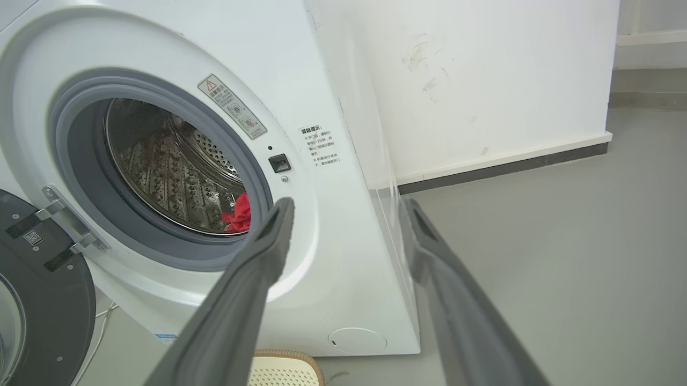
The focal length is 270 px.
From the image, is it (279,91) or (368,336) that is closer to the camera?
(279,91)

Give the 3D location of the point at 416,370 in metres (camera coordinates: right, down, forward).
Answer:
(0.148, 0.359, 0.516)

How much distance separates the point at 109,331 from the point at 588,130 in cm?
175.6

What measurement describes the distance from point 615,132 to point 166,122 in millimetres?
1451

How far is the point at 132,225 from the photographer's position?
0.473m

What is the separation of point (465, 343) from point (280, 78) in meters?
0.259

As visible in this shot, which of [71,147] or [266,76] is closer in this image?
[266,76]

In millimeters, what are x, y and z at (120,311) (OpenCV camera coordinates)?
(-842, 458, 966)

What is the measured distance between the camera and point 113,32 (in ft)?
0.864

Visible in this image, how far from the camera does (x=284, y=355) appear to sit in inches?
18.69

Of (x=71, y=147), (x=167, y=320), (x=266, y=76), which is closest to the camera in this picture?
(x=266, y=76)

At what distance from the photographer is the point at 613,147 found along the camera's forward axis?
0.836 metres

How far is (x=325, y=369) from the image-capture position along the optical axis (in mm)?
572

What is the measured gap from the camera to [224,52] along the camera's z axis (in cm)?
24.9

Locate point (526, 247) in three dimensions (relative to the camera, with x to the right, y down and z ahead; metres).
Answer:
(0.467, 0.145, 0.657)

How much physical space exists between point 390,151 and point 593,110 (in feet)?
2.023

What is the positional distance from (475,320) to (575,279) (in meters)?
0.696

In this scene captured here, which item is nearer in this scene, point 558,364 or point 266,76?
point 266,76

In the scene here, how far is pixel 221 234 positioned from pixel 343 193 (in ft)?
1.143

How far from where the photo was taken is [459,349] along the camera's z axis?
6.2 cm

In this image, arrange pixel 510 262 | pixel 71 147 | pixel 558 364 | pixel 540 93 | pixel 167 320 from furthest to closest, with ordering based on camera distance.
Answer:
pixel 540 93 → pixel 510 262 → pixel 167 320 → pixel 558 364 → pixel 71 147

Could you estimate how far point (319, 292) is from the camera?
1.442 ft

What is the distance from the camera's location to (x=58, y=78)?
302mm
